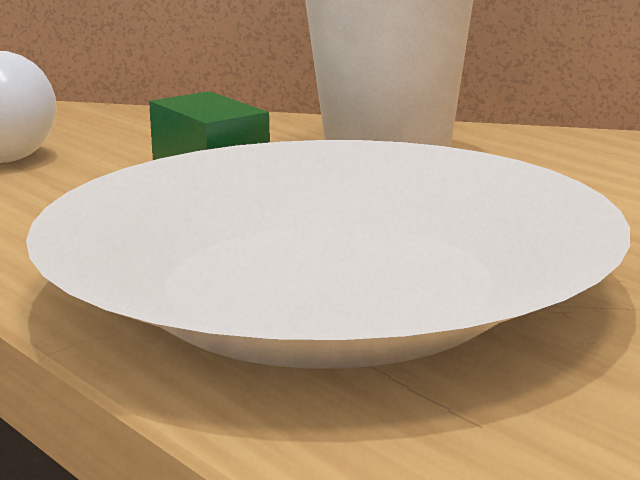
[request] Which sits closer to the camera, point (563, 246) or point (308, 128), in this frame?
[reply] point (563, 246)
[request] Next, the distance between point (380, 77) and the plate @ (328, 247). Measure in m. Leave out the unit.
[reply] 0.086
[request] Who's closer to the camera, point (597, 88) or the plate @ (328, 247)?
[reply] plate @ (328, 247)
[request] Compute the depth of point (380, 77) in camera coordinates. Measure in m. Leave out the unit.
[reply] 0.421
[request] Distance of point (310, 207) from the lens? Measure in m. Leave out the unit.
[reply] 0.386
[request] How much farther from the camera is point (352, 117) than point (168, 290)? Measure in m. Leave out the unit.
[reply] 0.101
